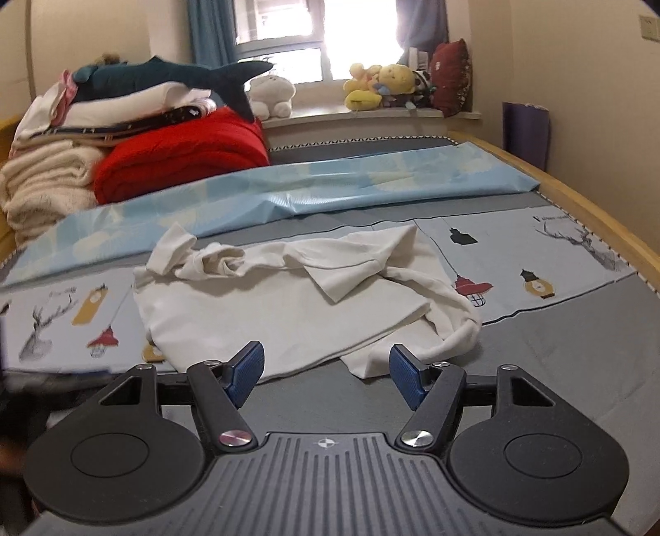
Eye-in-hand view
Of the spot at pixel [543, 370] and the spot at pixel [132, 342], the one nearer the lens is the spot at pixel [543, 370].
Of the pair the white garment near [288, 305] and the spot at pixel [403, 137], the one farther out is the spot at pixel [403, 137].
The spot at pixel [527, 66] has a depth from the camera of 897 mm.
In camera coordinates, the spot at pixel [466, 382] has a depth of 84 mm.
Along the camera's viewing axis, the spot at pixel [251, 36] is 1599 mm out.
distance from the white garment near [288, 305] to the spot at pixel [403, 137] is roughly 1095 mm
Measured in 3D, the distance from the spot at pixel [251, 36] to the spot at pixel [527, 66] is 1721 mm.
